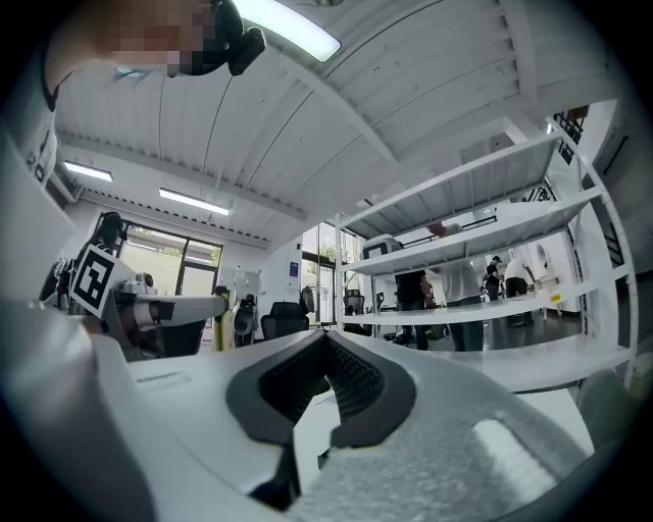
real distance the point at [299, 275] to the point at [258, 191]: 3.075 m
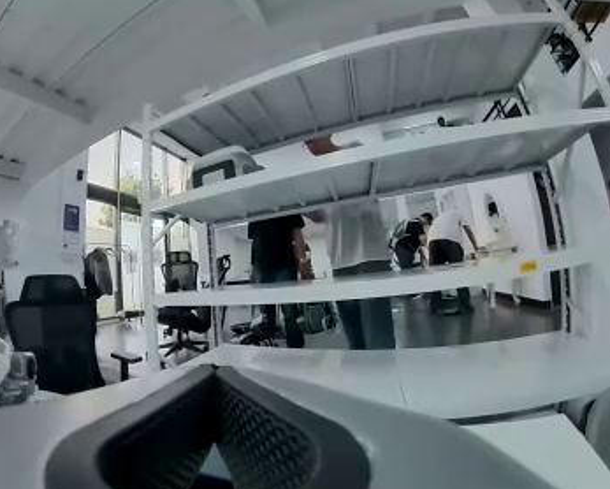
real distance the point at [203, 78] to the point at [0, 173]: 3.252 m
